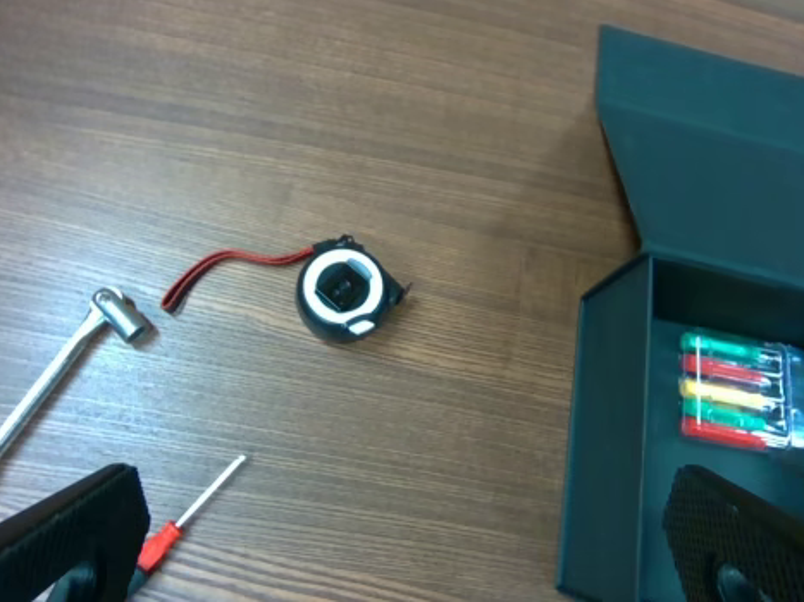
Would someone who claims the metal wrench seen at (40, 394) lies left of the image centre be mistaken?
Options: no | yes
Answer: no
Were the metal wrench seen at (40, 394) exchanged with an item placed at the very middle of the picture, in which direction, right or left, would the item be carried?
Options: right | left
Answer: left
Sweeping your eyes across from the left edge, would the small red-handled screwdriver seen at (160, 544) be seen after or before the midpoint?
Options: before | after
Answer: before
